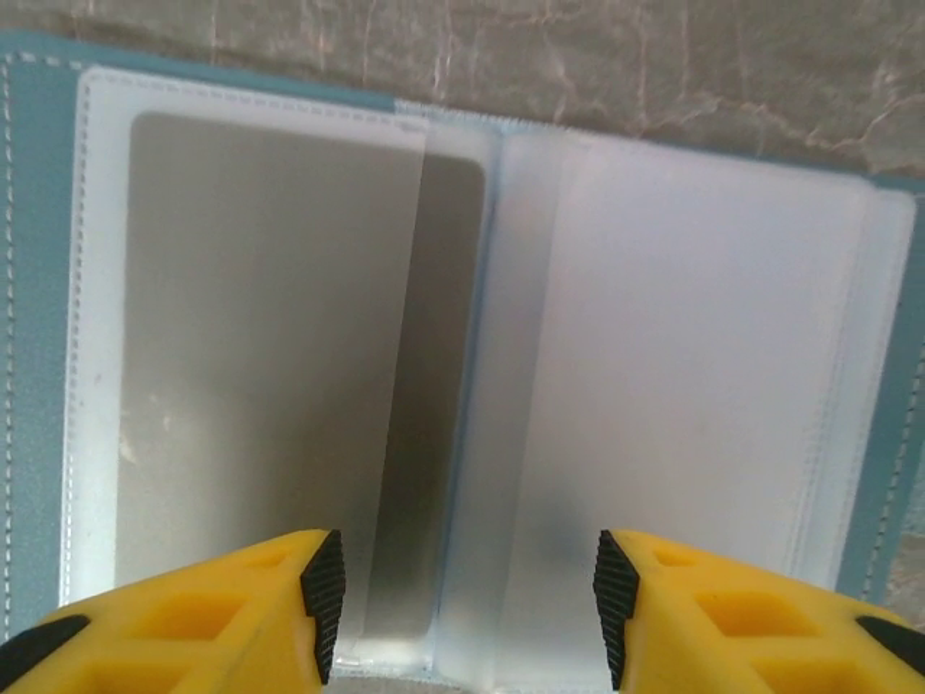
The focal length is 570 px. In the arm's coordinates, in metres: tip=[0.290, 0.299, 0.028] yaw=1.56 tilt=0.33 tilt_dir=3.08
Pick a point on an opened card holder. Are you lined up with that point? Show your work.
Opened card holder: at (492, 363)
Going straight down, the gripper lands at: (469, 525)
Offset right in the image ≈ 0.005 m
Offset up in the image ≈ 0.031 m
Image right, in the arm's axes = (cos(yaw), sin(yaw)) = (cos(1.56), sin(1.56)) = (0.011, 1.000)
Image up, in the arm's axes = (-sin(yaw), cos(yaw)) = (-1.000, 0.011)
Move = offset right × image right + offset up × image up = 0.005 × (0.011, 1.000) + 0.031 × (-1.000, 0.011) = (-0.031, 0.005) m
New position = tip + move = (0.290, 0.299) + (-0.031, 0.005) = (0.259, 0.304) m
Length of the move = √((-0.031)² + 0.005²) = 0.031 m
Lined up (within 0.02 m)? 0.031 ≥ 0.02, so no
